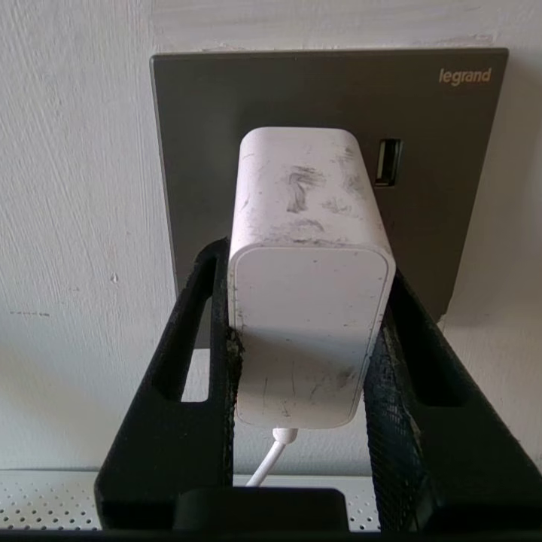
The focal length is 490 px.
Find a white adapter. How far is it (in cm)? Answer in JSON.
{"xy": [312, 258], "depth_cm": 8.9}
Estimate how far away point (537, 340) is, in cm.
17.3
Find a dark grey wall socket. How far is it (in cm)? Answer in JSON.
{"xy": [412, 98], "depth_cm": 12.1}
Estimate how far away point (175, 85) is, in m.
0.12
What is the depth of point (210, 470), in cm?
6.9
